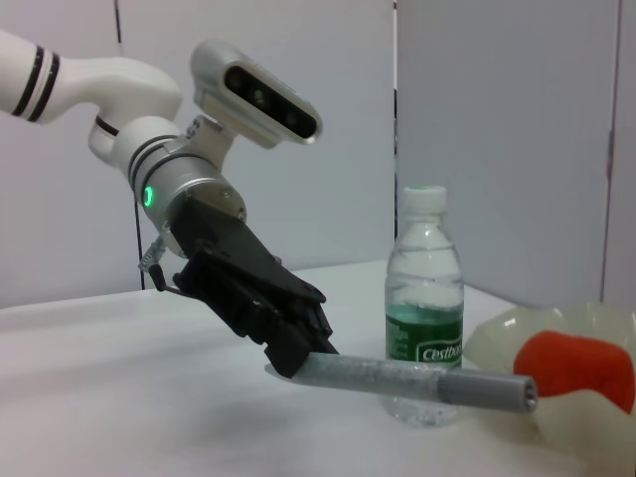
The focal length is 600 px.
Prompt: Between the knife at (407,380) and the bottle at (426,299), which is further from where the shot was taken?
A. the knife
B. the bottle
Response: B. the bottle

Prompt: Could you tell me how far apart the knife at (407,380) and the bottle at (426,299) really are?
A. 141 millimetres
B. 72 millimetres
Response: A. 141 millimetres

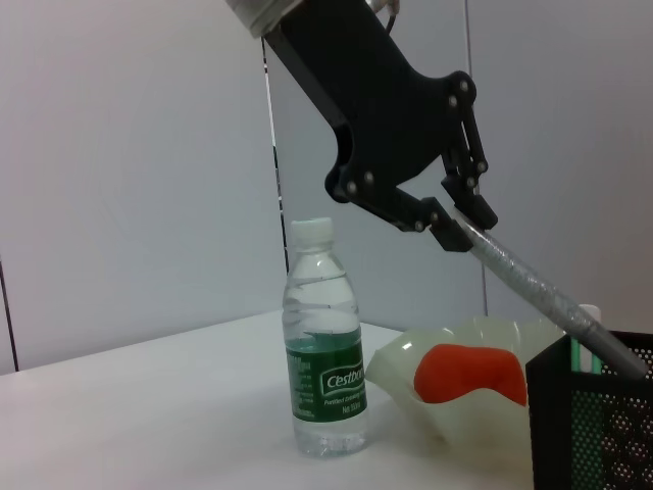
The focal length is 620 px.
Prompt: Between the point at (48,339) and the point at (491,246), which is further from where the shot was taken?
A. the point at (491,246)
B. the point at (48,339)
Response: B. the point at (48,339)

Prompt: Could you tell me how far apart the point at (48,339) and the point at (166,345) really are?
A. 154 millimetres
B. 1386 millimetres
C. 320 millimetres
D. 666 millimetres
Response: A. 154 millimetres

